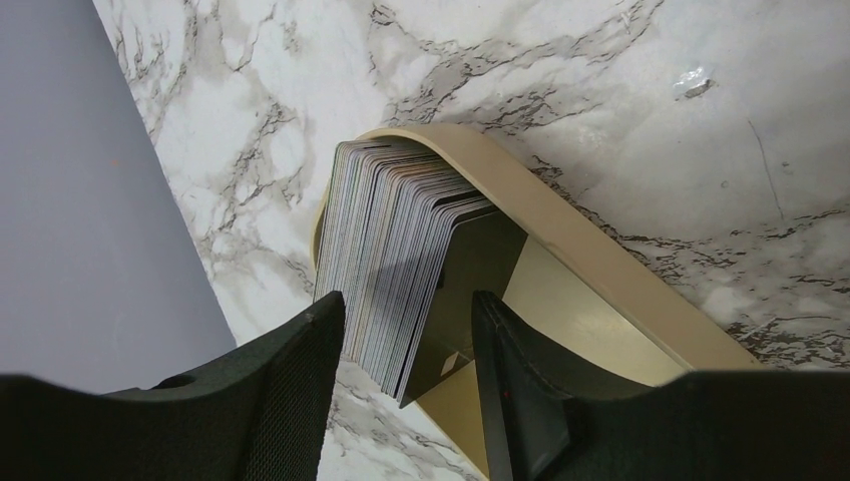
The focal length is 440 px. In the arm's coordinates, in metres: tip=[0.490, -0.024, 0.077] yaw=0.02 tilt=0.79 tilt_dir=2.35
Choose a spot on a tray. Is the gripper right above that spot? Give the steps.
Tray: at (601, 272)
Going straight down, the gripper lands at: (407, 299)
Error right in the image ≈ 0.058 m
Error up in the image ≈ 0.018 m
Image right, in the arm's axes = (cos(yaw), sin(yaw)) = (cos(0.02), sin(0.02)) = (1.000, 0.020)
Image up, in the arm's axes = (-sin(yaw), cos(yaw)) = (-0.020, 1.000)
Move = error right × image right + error up × image up = 0.058 × (1.000, 0.020) + 0.018 × (-0.020, 1.000) = (0.058, 0.019) m
Goal = tip + move = (0.490, -0.024) + (0.058, 0.019) = (0.548, -0.005) m
Distance to move = √(0.058² + 0.019²) = 0.061 m
Lined up (within 0.02 m)? 0.061 ≥ 0.02, so no
